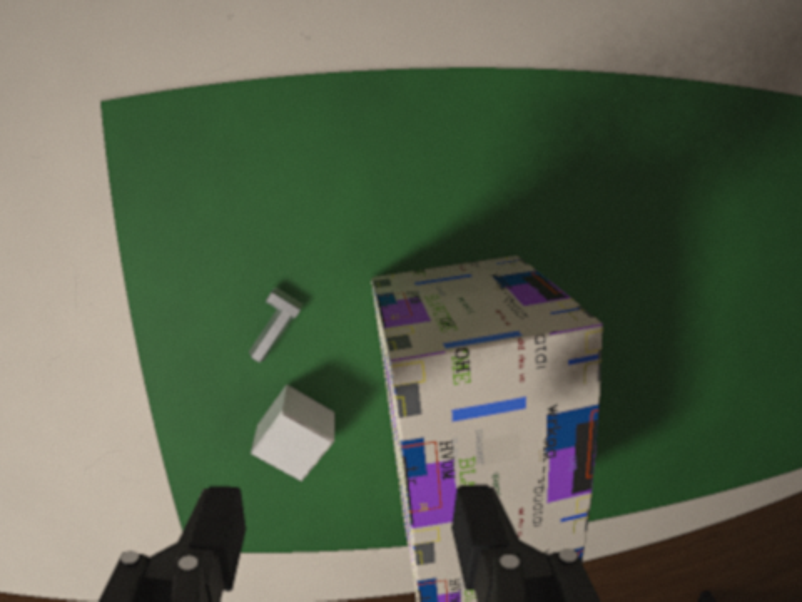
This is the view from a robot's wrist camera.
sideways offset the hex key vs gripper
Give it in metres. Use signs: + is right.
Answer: -0.035
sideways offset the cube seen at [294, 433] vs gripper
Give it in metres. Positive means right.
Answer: -0.026
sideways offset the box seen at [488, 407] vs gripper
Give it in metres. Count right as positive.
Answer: 0.048
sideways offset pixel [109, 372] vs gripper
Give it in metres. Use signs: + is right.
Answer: -0.133
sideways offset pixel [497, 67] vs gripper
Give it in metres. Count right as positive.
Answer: 0.070
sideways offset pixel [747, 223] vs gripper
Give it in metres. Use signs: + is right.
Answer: 0.237
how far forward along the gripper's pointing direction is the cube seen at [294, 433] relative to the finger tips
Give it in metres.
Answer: 0.106
